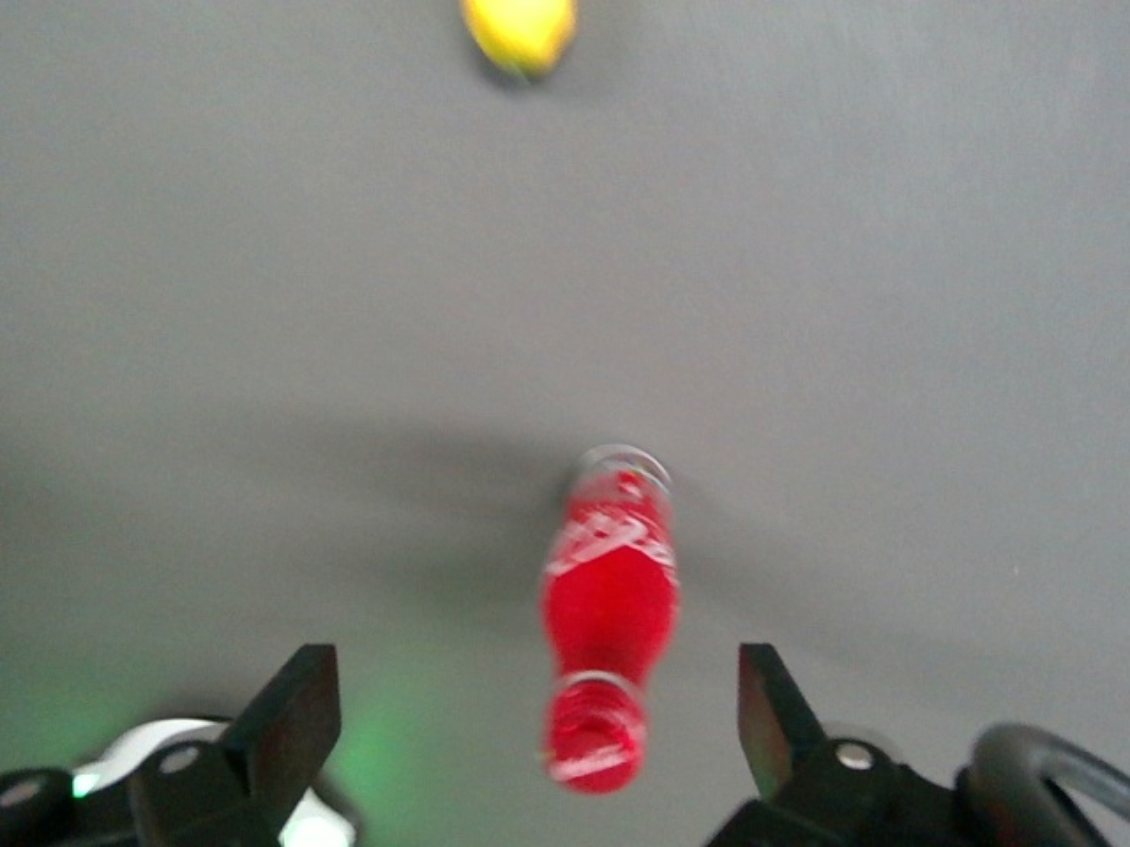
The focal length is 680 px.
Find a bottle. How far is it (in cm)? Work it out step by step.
Location: (610, 583)
Edges: (544, 619), (675, 619)
Size in the image = 675 - 544 = 131 px
Physical size ≈ 4.6 cm
Distance from the camera = focal length * physical size / size in the image = 680 * 4.6 / 131 = 23.9 cm
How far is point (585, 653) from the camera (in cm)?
20.8
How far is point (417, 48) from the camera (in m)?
0.308
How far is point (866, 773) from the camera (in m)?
0.090
